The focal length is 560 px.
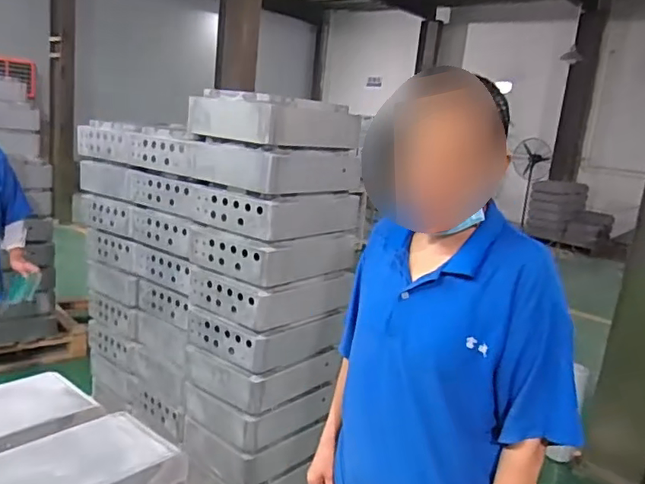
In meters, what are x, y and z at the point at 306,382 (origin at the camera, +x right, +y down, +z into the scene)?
(-0.050, 0.450, 1.808)

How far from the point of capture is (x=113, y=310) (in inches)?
87.10

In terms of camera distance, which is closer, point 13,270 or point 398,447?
point 398,447

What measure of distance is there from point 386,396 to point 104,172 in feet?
5.07

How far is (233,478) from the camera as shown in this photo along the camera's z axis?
177.5 centimetres

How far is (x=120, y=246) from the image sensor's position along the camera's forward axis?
6.766 ft

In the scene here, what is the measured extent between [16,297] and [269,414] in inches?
41.01

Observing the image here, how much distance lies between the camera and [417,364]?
2.911ft

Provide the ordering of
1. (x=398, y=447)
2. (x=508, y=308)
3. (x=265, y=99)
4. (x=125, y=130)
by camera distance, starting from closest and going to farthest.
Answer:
1. (x=508, y=308)
2. (x=398, y=447)
3. (x=265, y=99)
4. (x=125, y=130)

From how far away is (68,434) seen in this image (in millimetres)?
588

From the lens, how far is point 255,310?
64.46 inches

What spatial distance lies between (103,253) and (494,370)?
1.71 m

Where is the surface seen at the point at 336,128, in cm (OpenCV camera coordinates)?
(4.2, -34.1, 170.4)

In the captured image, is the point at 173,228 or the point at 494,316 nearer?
the point at 494,316

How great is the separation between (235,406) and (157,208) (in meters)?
0.71

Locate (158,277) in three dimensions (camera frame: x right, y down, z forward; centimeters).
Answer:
(-56.2, 12.1, 193.6)

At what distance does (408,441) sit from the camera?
0.93 m

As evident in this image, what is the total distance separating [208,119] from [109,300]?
0.96 m

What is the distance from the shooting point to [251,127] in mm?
1543

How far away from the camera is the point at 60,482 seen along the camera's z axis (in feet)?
1.70

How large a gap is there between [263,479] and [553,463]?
56.15 inches

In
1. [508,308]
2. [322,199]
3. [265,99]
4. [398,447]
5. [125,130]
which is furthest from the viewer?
[125,130]
